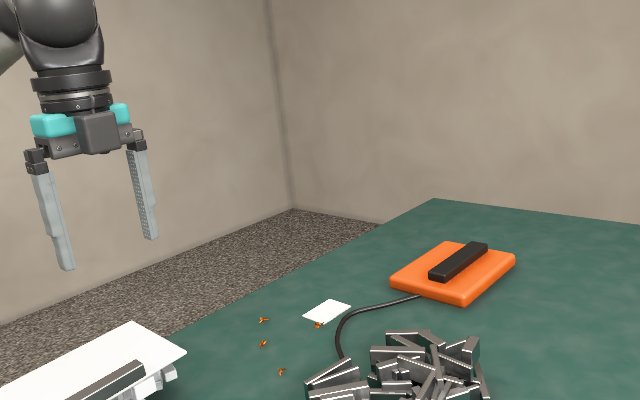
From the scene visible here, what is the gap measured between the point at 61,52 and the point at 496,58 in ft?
8.27

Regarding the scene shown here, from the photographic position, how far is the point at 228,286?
9.169 ft

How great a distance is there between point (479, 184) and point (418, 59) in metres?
0.79

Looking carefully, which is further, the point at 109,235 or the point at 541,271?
the point at 109,235

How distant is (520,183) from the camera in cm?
274.3

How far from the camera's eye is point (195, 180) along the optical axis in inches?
132.99

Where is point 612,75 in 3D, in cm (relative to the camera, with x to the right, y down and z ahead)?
(130.3, -55.4, 231.4)

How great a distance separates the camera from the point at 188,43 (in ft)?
10.58

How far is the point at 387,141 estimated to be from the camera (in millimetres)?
3256

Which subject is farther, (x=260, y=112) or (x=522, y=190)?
(x=260, y=112)

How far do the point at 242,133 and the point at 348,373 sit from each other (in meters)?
3.12

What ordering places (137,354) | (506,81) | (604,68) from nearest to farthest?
(137,354) → (604,68) → (506,81)

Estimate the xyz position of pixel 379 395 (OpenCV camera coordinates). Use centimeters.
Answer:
(7.0, 22.9, 61.0)

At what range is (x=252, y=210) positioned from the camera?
3762 mm

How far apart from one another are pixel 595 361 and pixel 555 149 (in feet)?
6.93

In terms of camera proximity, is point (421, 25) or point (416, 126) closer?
point (421, 25)

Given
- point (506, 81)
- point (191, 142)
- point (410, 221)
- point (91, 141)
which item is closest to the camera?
point (91, 141)

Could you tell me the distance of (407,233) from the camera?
1.19 meters

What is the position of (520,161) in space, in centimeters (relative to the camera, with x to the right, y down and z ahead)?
(104.6, -20.1, 271.0)

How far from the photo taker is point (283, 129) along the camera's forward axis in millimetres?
3878

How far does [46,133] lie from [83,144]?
31mm

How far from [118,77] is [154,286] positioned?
119.2cm

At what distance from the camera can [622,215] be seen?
2447 mm
